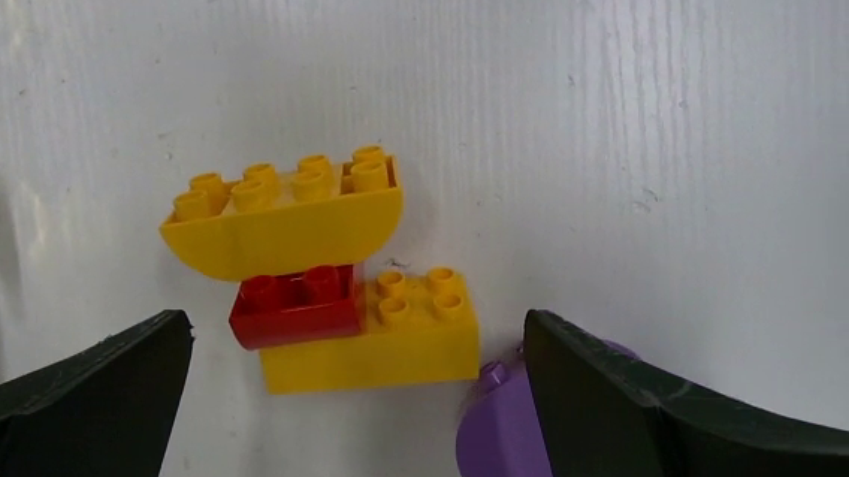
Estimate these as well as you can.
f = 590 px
### If the camera pans left, will the yellow curved brick at (284, 214) drift toward the middle of the frame?
Yes.

### Is the yellow curved brick at (284, 214)'s pixel x-coordinate less than half the image width?
Yes.

